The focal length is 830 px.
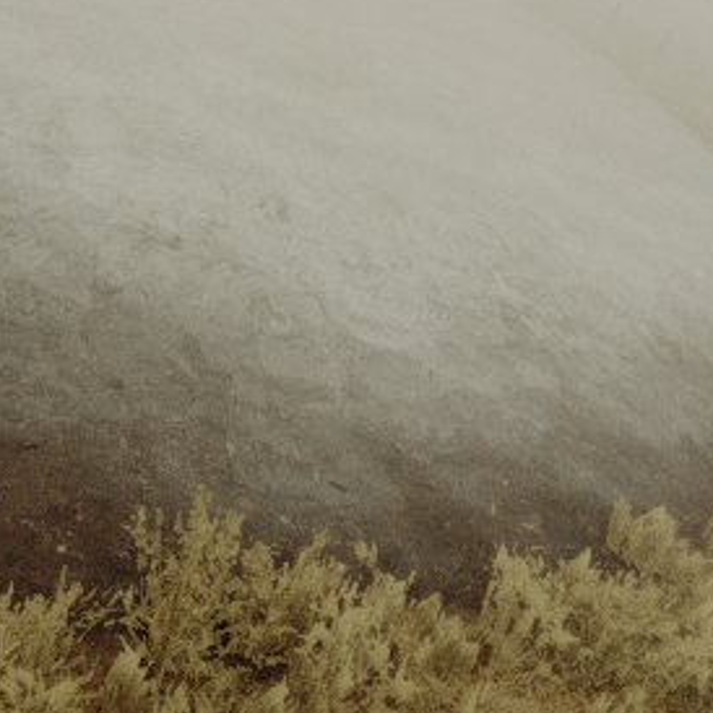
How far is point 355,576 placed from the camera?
3998 millimetres

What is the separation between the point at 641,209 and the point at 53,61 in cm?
786

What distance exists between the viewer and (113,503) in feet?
12.3

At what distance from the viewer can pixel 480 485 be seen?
16.2 feet

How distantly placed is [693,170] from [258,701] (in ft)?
46.4

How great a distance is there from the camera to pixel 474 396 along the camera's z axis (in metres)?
5.68

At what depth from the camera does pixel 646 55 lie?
2332 centimetres

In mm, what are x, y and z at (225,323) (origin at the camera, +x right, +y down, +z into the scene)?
(-824, -234, 5209)

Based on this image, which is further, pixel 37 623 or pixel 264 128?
pixel 264 128

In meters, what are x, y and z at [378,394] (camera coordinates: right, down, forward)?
(0.13, 0.19, 5.26)

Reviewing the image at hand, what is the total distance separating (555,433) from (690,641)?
1.99 m

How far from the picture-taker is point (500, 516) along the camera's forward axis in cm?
477

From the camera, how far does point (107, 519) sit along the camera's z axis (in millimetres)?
3667

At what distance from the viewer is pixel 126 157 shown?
260 inches

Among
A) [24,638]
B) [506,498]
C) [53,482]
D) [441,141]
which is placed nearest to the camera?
[24,638]

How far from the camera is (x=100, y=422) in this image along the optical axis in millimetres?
4096

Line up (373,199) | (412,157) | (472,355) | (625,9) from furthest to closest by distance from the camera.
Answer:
(625,9) → (412,157) → (373,199) → (472,355)

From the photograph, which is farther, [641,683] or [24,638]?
[641,683]

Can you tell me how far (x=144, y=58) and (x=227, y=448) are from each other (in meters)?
6.16

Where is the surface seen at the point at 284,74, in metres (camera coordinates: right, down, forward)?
(-0.95, -3.74, 10.47)

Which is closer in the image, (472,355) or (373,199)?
(472,355)

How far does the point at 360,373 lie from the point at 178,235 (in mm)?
1697

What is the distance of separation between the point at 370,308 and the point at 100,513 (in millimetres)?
2923
